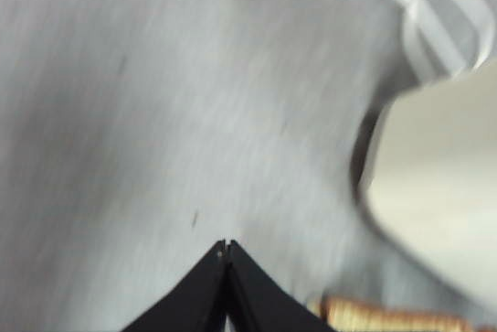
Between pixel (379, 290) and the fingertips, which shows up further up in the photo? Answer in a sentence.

The fingertips are further up in the photo.

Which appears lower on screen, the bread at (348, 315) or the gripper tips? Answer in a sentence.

The bread at (348, 315) is lower in the photo.

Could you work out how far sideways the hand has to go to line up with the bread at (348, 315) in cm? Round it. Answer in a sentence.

Lining my fingers up with the bread at (348, 315) takes a sideways move of 9cm to the right.

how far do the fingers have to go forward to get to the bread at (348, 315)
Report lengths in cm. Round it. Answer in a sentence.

Along the gripper's pointing direction, the bread at (348, 315) lies ahead of the fingertips by 15cm.

